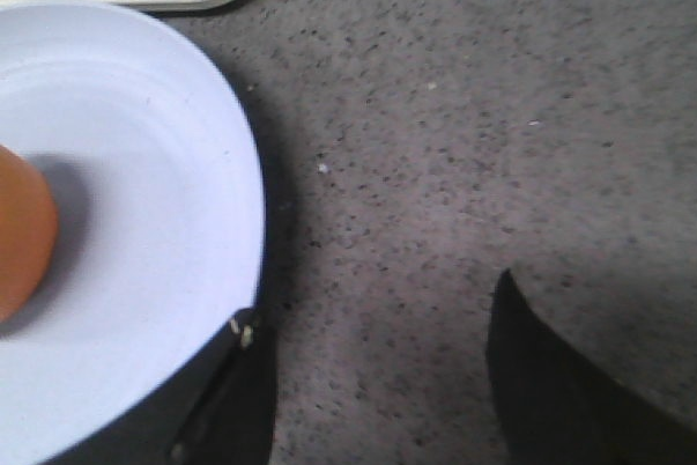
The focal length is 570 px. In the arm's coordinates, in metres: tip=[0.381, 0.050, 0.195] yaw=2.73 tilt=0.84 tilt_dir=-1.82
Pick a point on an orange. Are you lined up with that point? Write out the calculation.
Orange: pixel (29, 224)
Spot straight below the gripper: (423, 393)
Offset right in the picture ≈ -0.129 m
Offset up in the picture ≈ 0.055 m
Picture right, in the arm's axes = (cos(yaw), sin(yaw)) = (cos(2.73), sin(2.73)) = (-0.916, 0.400)
Picture up, in the arm's axes = (-sin(yaw), cos(yaw)) = (-0.400, -0.916)
Move = offset right · picture right + offset up · picture up = -0.129 · (-0.916, 0.400) + 0.055 · (-0.400, -0.916) = (0.096, -0.102) m
New position = tip + move = (0.381, 0.050) + (0.096, -0.102) = (0.477, -0.052) m
Distance to move = √(0.096² + (-0.102)²) = 0.140 m
Lined up (within 0.02 m)? 0.140 ≥ 0.02, so no
